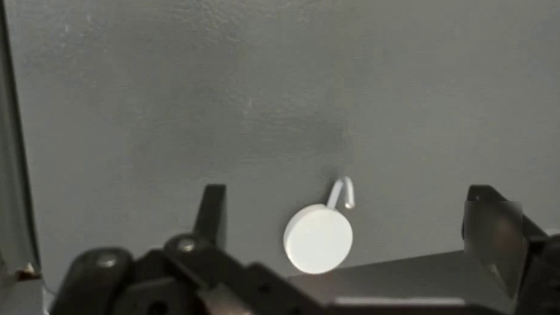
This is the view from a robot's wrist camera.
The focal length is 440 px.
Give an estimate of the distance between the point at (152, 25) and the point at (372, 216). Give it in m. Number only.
0.138
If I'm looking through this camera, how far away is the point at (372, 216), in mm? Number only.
226
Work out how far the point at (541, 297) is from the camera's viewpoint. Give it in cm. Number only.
9.1
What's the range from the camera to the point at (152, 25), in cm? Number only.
17.3
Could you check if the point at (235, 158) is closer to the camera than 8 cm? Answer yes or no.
No.
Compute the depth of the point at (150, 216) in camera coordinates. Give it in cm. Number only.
19.4
